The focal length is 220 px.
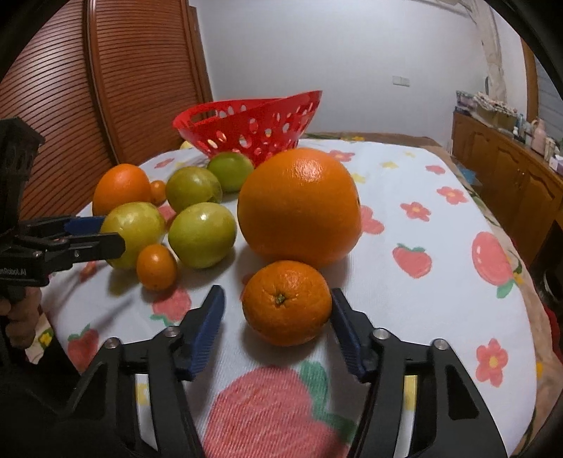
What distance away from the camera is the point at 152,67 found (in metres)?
0.713

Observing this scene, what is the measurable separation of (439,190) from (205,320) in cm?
28.7

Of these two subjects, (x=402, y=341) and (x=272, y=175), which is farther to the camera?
(x=272, y=175)

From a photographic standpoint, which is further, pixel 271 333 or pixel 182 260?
pixel 182 260

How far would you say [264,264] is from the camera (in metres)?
0.165

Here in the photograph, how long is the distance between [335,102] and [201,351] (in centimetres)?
219.5

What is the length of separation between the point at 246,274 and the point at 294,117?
0.654ft

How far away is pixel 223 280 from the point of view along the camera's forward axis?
0.514 ft

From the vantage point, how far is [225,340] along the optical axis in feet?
0.390

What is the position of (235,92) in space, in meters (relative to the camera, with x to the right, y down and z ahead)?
(-0.432, -1.493, 1.922)

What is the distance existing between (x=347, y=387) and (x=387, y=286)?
73 millimetres

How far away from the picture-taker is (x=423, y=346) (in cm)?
6.5

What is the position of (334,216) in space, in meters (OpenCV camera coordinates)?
(0.030, -0.008, 0.108)

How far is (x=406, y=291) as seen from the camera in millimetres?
126

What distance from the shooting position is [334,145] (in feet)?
1.183

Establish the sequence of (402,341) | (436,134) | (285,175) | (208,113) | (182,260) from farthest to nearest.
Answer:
(436,134)
(208,113)
(182,260)
(285,175)
(402,341)

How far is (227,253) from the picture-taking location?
0.164 meters

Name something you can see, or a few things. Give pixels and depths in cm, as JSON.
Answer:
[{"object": "tiny orange", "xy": [157, 267], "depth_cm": 13.8}, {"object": "small mandarin", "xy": [287, 303], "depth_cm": 9.1}, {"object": "large orange", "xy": [299, 208], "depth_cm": 10.7}]
